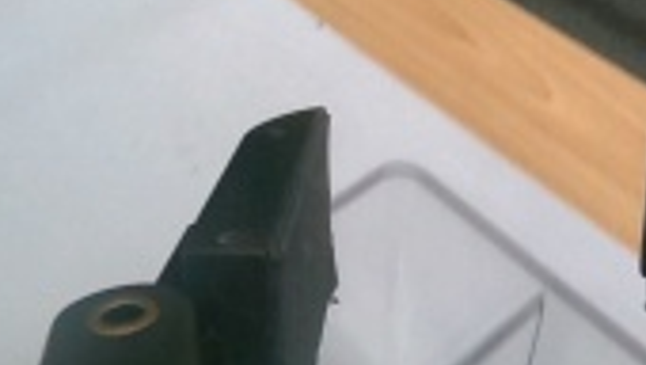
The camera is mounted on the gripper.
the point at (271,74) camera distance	35.6 cm
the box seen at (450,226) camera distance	29.7 cm
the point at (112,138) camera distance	33.5 cm
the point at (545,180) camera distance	33.1 cm
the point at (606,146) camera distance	34.2 cm
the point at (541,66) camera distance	37.8 cm
